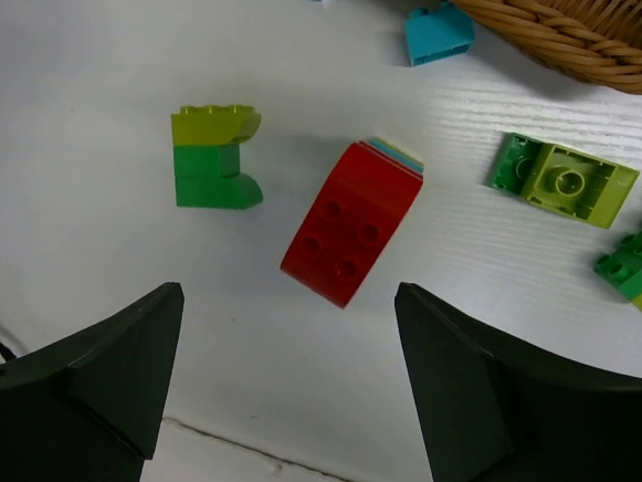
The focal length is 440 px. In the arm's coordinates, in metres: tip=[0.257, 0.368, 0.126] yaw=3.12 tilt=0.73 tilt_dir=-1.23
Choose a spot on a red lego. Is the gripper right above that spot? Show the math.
Red lego: pixel (366, 198)
Going straight down, the gripper lands at: (306, 273)
Error right in the image ≈ 0.022 m
Error up in the image ≈ 0.030 m
Image right, in the arm's axes = (cos(yaw), sin(yaw)) = (cos(3.12), sin(3.12)) = (-1.000, 0.022)
Image up, in the arm's axes = (-sin(yaw), cos(yaw)) = (-0.022, -1.000)
Move = error right × image right + error up × image up = 0.022 × (-1.000, 0.022) + 0.030 × (-0.022, -1.000) = (-0.023, -0.030) m
New position = tip + move = (0.257, 0.368) + (-0.023, -0.030) = (0.234, 0.338) m
Distance to move = √((-0.023)² + (-0.030)²) = 0.038 m
Lined up (within 0.02 m)? 0.038 ≥ 0.02, so no
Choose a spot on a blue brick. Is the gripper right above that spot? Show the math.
Blue brick: pixel (439, 34)
Going straight down, the gripper lands at: (306, 273)
Error right in the image ≈ 0.045 m
Error up in the image ≈ 0.104 m
Image right, in the arm's axes = (cos(yaw), sin(yaw)) = (cos(3.12), sin(3.12)) = (-1.000, 0.022)
Image up, in the arm's axes = (-sin(yaw), cos(yaw)) = (-0.022, -1.000)
Move = error right × image right + error up × image up = 0.045 × (-1.000, 0.022) + 0.104 × (-0.022, -1.000) = (-0.047, -0.103) m
New position = tip + move = (0.257, 0.368) + (-0.047, -0.103) = (0.210, 0.265) m
Distance to move = √((-0.047)² + (-0.103)²) = 0.113 m
Lined up (within 0.02 m)? 0.113 ≥ 0.02, so no
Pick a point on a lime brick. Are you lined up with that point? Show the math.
Lime brick: pixel (211, 124)
Going straight down, the gripper lands at: (306, 273)
Error right in the image ≈ -0.080 m
Error up in the image ≈ 0.062 m
Image right, in the arm's axes = (cos(yaw), sin(yaw)) = (cos(3.12), sin(3.12)) = (-1.000, 0.022)
Image up, in the arm's axes = (-sin(yaw), cos(yaw)) = (-0.022, -1.000)
Move = error right × image right + error up × image up = -0.080 × (-1.000, 0.022) + 0.062 × (-0.022, -1.000) = (0.079, -0.064) m
New position = tip + move = (0.257, 0.368) + (0.079, -0.064) = (0.336, 0.304) m
Distance to move = √(0.079² + (-0.064)²) = 0.102 m
Lined up (within 0.02 m)? 0.102 ≥ 0.02, so no
